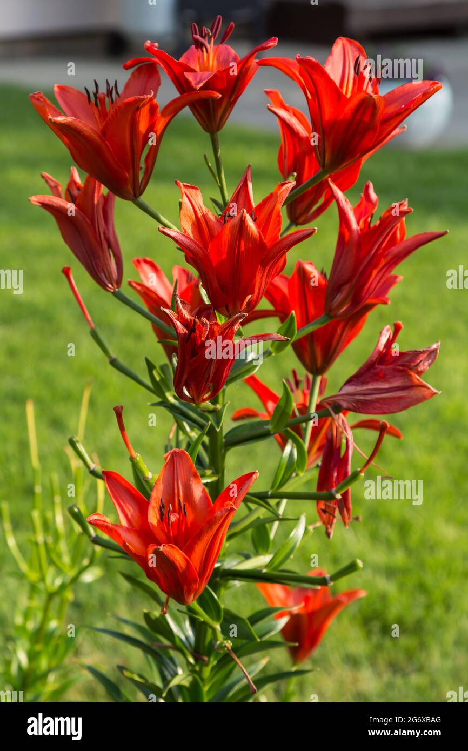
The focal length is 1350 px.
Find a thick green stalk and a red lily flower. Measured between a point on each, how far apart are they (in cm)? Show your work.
Thick green stalk: pixel (216, 453), depth: about 112.6 cm
Red lily flower: pixel (115, 127), depth: about 101.6 cm
Gap across the image: about 26.2 cm
Depth gap = 112.6 - 101.6 = 11.0 cm
Distance = sqrt(gap across the image^2 + depth gap^2) = sqrt(26.2^2 + 11.0^2) = 28.4 cm
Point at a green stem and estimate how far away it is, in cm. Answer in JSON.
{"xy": [289, 576], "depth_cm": 111.9}
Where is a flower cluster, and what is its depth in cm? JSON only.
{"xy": [233, 300], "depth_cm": 100.6}
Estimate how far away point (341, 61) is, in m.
1.060
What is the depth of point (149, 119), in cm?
102.5
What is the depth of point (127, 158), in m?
1.028
